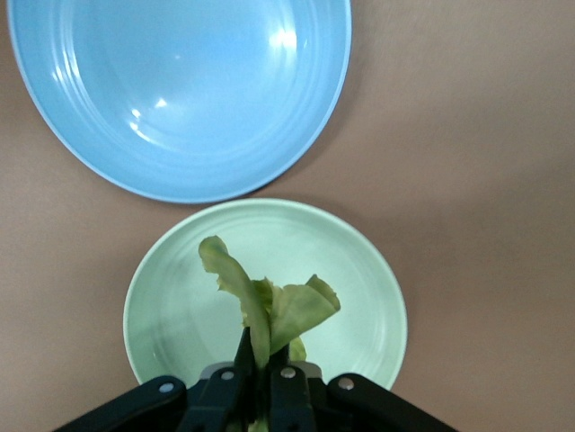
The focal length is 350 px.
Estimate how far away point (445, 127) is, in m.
0.234
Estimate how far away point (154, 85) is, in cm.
22.5
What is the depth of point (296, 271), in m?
0.242
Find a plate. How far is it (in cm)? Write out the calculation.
Position in the image: (189, 101)
Edges: (34, 101), (336, 101)
Span in the image = 336 - 34 = 302 px
Physical span ≈ 18.4 cm
Distance from the camera = focal length · physical span / span in the image = 350 · 18.4 / 302 = 21.3 cm
